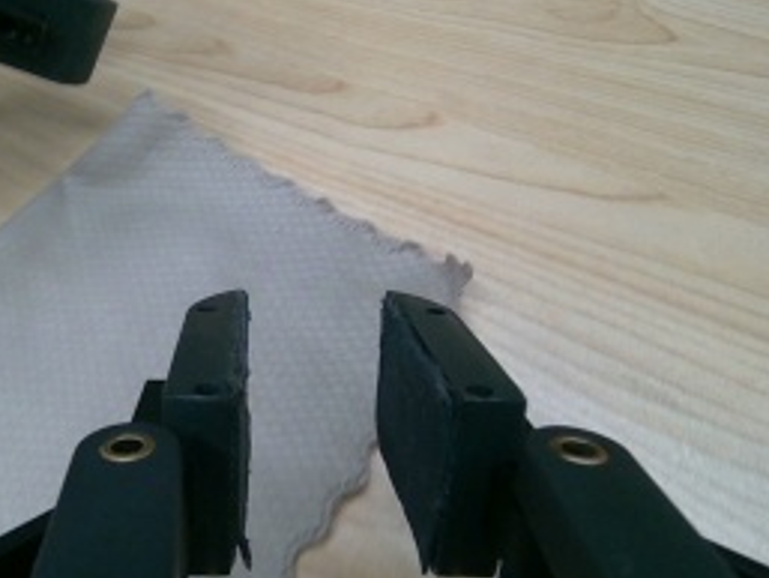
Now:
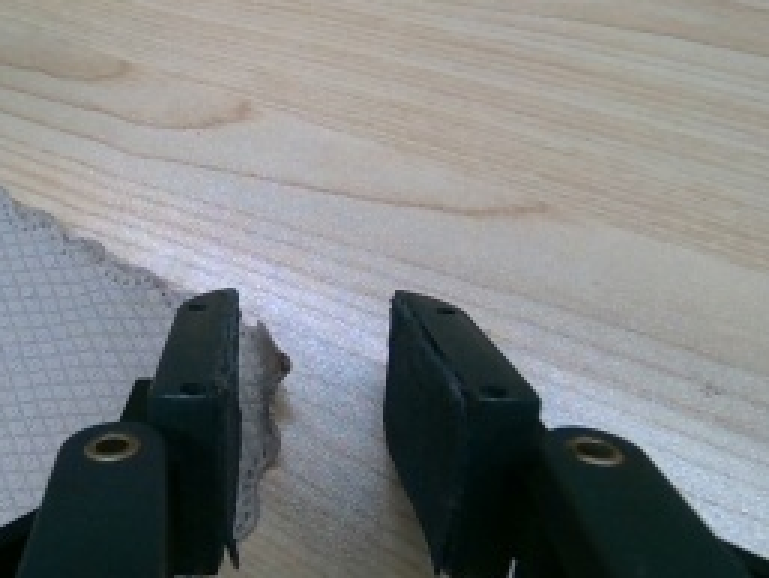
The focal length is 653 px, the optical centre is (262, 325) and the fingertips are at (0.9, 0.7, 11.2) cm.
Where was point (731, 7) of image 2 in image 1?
out of view
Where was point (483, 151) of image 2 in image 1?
[617, 155]
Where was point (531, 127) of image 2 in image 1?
[656, 141]
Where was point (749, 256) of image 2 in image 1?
out of view
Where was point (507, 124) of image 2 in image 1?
[637, 138]
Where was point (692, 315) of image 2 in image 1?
out of view
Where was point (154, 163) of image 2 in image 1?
[363, 151]
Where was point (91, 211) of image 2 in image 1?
[317, 180]
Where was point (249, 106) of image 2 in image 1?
[436, 116]
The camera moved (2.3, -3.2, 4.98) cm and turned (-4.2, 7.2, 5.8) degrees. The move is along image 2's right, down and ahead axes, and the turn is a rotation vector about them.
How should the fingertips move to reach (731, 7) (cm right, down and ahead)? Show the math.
In image 1: out of view, so can't triangulate
Depth ≈ 14.3 cm
Right of the camera ≈ 10.4 cm
Down from the camera ≈ -7.1 cm
Offset = (right, down, depth) - fingertips = (10.4, -7.1, 14.3) - (0.9, 0.7, 11.2) = (9.5, -7.8, 3.1) cm
Between the fingers? no
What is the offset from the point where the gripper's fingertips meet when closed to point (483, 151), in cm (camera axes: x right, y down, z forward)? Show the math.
In image 1: (617, 155)
Lens distortion: small
Corrected for the turn = (617, 155) rotated by (4.2, -7.2, -5.8) degrees = (504, 84)
Shift in y = 84 - 151 = -67 px
Pixels from centre = 84 - 325 = -241 px
Depth = (focal length × move down - pixels from centre × move ahead) / shift = (653 × (-3.2) - (-241) × 4.98) / (-67) = (-2089.6 - (-1200.18)) / (-67) = -889.42 / (-67) = 13.3 cm
Right of the camera = (x - centre x) × depth / focal length = (483 - 262) × 13.3 / 653 = 4.5 cm
Down from the camera = (y - centre y) × depth / focal length = (151 - 325) × 13.3 / 653 = -3.5 cm
Offset = (right, down, depth) - fingertips = (4.5, -3.5, 13.3) - (0.9, 0.7, 11.2) = (3.6, -4.2, 2.1) cm
Between the fingers? no
